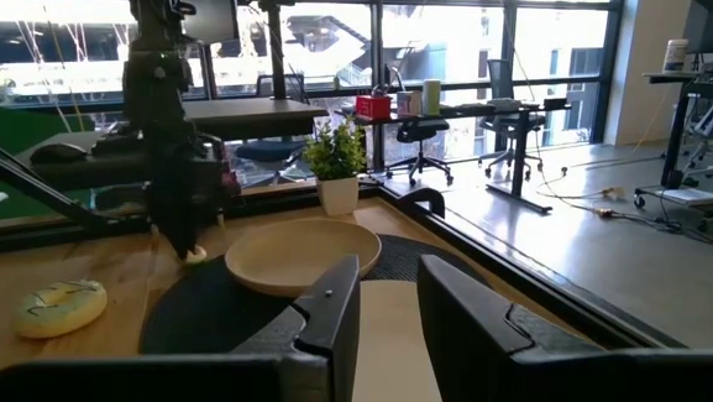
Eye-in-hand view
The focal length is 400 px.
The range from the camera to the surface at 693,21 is 2.9m.
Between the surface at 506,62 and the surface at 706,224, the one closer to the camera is the surface at 706,224.
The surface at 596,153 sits 4.7m from the camera.
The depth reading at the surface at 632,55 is 4.4m.
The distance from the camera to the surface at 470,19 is 3.9m.
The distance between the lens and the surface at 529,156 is 4.1m.
